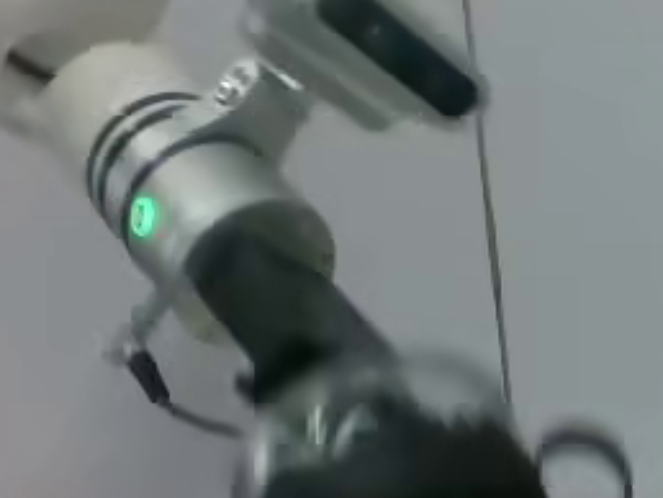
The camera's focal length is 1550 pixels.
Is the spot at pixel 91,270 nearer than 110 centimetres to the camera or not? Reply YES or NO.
YES

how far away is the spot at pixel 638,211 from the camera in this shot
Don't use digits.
eighty-nine centimetres

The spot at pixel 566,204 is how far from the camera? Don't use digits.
eighty-nine centimetres

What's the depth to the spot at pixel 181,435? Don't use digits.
eighty-six centimetres

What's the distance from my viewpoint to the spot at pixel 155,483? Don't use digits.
eighty-six centimetres

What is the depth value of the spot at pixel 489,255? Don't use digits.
eighty-eight centimetres

